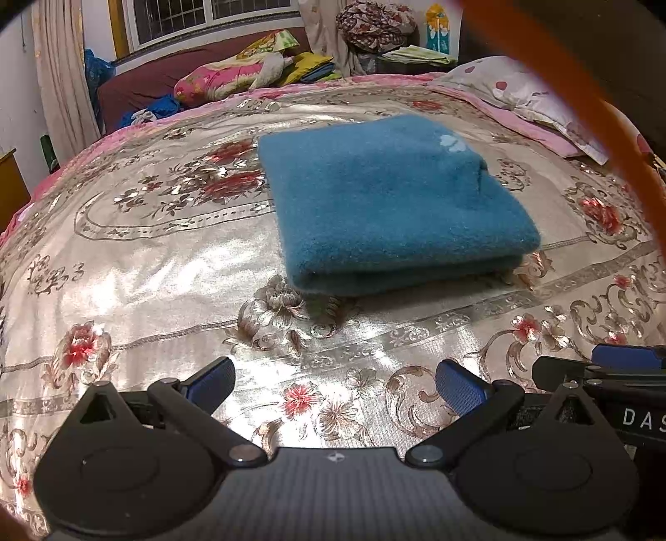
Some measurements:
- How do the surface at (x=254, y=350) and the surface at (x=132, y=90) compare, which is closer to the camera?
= surface at (x=254, y=350)
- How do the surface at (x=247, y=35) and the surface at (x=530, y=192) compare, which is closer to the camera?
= surface at (x=530, y=192)
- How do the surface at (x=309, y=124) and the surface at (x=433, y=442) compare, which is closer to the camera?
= surface at (x=433, y=442)
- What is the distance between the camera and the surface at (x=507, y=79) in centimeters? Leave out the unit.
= 64.5
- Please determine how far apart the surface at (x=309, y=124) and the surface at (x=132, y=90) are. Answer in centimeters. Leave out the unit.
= 193.8
